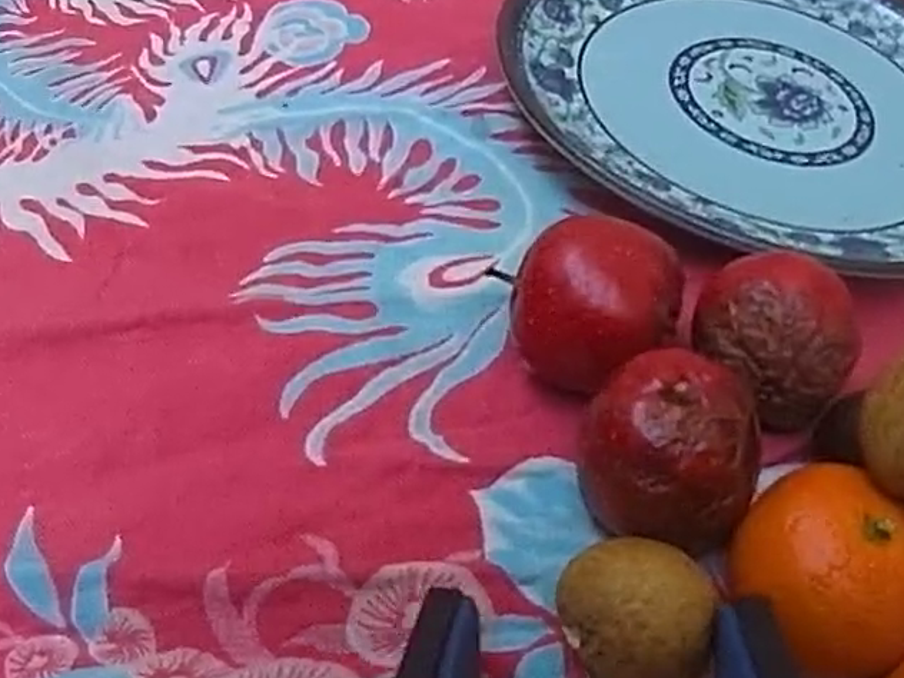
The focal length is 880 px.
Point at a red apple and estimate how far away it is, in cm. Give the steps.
Position in the image: (597, 283)
Edges: (515, 347), (668, 244)
Span in the image = √((668 − 515)² + (347 − 244)²) = 184 px
True span ≈ 3.2 cm
Depth = focal length × true span / span in the image = 880 × 3.2 / 184 = 15.3 cm
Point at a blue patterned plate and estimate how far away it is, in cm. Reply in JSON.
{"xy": [748, 89], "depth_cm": 22.1}
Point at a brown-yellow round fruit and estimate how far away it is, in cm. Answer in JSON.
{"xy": [637, 605], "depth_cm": 11.8}
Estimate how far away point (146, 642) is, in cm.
12.3
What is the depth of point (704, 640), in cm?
12.0
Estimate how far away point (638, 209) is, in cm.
19.0
